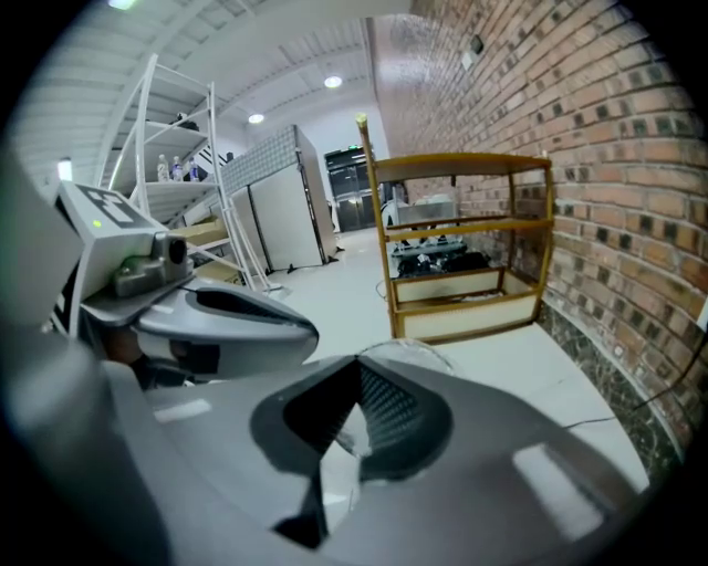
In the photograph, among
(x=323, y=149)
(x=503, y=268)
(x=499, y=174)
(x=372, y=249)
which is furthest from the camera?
(x=323, y=149)

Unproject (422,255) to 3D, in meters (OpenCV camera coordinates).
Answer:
(0.495, -0.171, 1.212)

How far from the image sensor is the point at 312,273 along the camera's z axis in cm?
189.8

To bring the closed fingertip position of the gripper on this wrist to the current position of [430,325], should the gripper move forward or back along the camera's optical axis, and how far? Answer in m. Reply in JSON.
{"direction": "forward", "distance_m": 0.468}

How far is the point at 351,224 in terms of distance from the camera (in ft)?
17.371

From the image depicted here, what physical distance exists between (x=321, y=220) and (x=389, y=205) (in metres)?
1.095

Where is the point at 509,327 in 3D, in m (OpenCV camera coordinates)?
(0.673, 0.217, 0.570)

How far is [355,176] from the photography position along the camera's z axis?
4754 mm

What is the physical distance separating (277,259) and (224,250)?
1176mm

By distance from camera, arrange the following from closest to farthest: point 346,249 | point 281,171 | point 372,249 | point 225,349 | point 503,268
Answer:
point 225,349
point 503,268
point 281,171
point 372,249
point 346,249

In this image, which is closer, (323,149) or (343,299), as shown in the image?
(343,299)

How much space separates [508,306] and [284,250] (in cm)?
229.9

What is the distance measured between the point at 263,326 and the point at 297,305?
1.192 metres

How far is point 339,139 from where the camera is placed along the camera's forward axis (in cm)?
433.8

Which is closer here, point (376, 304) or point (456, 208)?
point (376, 304)

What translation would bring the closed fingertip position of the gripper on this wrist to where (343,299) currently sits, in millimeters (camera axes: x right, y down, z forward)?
(-84, 91, 1060)

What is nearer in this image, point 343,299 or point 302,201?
point 343,299

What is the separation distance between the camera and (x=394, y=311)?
583 millimetres

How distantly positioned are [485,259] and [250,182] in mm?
2702

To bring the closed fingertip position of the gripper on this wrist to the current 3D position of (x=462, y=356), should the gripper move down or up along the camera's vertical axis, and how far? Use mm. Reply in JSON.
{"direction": "down", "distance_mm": 238}

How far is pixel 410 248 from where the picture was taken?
1346mm

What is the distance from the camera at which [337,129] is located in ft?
13.776

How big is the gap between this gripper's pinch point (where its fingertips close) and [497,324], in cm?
72.7

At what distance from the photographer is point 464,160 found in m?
0.384

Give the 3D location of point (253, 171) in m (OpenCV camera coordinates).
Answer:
(-1.345, -1.402, 1.780)

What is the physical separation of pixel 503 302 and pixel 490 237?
0.593 meters

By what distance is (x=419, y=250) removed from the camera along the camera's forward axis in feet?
4.311
